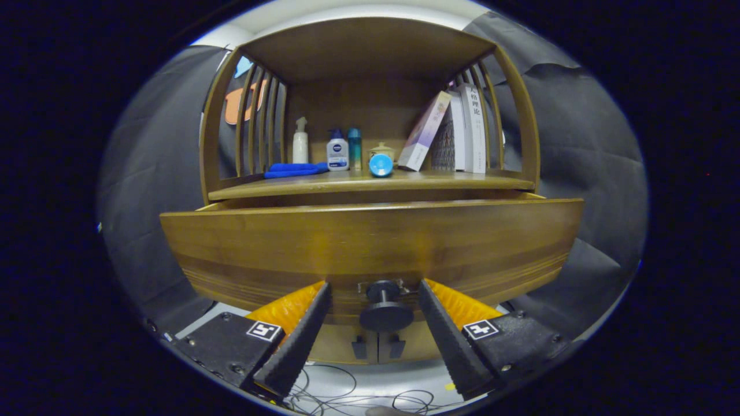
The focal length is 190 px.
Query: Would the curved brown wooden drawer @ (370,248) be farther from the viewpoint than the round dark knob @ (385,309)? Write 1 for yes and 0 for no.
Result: 1
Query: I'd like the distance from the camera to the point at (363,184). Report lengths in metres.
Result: 0.217 metres.
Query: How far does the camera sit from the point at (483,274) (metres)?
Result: 0.145 metres.
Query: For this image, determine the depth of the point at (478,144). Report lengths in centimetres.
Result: 33.8 centimetres.
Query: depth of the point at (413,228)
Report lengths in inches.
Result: 5.0 inches.
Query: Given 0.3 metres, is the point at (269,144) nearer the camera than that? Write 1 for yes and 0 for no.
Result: 0
